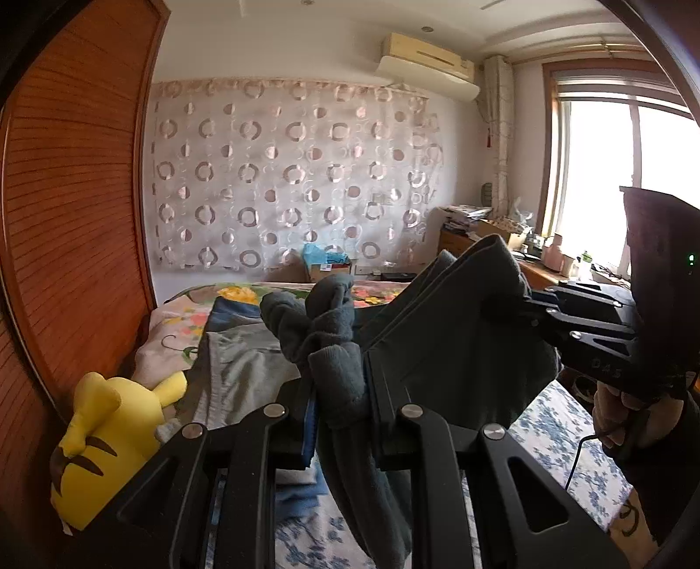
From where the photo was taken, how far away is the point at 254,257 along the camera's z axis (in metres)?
1.862

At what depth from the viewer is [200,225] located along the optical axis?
1674mm

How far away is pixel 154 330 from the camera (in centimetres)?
76.6

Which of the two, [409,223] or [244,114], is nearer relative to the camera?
[244,114]

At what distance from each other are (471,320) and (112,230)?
93.1cm

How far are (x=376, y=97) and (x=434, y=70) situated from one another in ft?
1.620

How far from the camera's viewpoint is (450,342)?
0.438ft

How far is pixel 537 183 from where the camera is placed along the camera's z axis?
4.957 feet

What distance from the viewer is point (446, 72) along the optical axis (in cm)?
136.8

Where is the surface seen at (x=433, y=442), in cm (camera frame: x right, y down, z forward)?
(2.4, 3.8, 6.1)

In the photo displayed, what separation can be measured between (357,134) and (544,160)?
4.626 feet

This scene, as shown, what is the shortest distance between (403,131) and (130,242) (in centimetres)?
186.7

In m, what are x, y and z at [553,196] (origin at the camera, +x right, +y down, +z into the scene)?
(1.561, -0.733, 1.463)

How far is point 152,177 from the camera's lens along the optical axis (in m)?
1.432

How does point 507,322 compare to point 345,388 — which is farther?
point 507,322

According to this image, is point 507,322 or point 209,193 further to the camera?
point 209,193

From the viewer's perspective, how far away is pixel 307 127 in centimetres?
158.4
